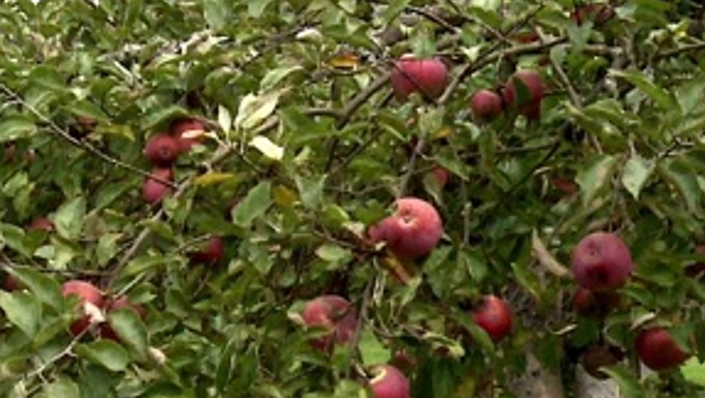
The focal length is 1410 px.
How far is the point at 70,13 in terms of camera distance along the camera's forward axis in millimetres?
4328

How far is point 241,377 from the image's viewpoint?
213 centimetres

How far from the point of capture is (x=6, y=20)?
161 inches

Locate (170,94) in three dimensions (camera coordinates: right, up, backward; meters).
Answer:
(-0.38, 0.21, -2.95)

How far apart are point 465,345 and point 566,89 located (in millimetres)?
540

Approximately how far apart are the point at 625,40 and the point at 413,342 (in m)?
0.76

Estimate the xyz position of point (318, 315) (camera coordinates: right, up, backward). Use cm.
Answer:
(-6, -19, -228)

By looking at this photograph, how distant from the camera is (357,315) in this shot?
231 cm

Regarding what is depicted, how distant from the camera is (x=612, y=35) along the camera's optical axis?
2968 millimetres

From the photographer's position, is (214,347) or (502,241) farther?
(502,241)

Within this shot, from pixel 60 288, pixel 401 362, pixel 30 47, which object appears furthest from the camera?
pixel 30 47

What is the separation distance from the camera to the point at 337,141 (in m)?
2.71

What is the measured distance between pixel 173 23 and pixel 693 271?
175 cm

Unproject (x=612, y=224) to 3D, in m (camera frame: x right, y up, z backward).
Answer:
(0.47, -0.05, -2.54)

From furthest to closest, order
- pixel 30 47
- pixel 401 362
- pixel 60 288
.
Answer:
1. pixel 30 47
2. pixel 401 362
3. pixel 60 288

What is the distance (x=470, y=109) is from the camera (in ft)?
9.55

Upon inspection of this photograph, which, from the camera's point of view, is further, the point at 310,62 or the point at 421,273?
the point at 310,62

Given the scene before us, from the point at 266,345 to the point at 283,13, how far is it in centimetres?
152

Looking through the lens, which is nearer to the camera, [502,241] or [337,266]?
[337,266]

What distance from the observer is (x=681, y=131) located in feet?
7.32

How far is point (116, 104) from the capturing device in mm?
3036

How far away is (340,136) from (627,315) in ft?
2.30

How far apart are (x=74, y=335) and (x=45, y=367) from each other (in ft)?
0.57
